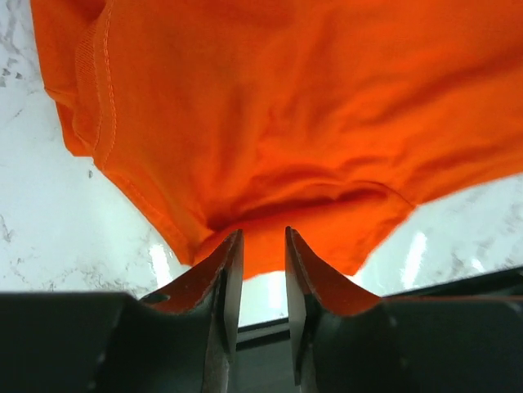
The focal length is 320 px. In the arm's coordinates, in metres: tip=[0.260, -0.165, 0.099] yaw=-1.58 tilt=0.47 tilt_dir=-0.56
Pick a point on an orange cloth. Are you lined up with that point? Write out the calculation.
Orange cloth: at (322, 118)
Where the gripper would land: (235, 176)
Error right in the image: about 0.059 m
Error up in the image: about 0.035 m
Image right, in the arm's axes = (cos(yaw), sin(yaw)) = (cos(-1.58), sin(-1.58)) = (-0.009, -1.000)
Image up, in the arm's axes = (-sin(yaw), cos(yaw)) = (1.000, -0.009)
Move = error right * image right + error up * image up = 0.059 * (-0.009, -1.000) + 0.035 * (1.000, -0.009) = (0.034, -0.059) m
New position = tip + move = (0.260, -0.165) + (0.034, -0.059) = (0.294, -0.224) m
Length of the move = sqrt(0.034^2 + (-0.059)^2) = 0.068 m
Lined up (within 0.02 m)? 0.068 >= 0.02, so no
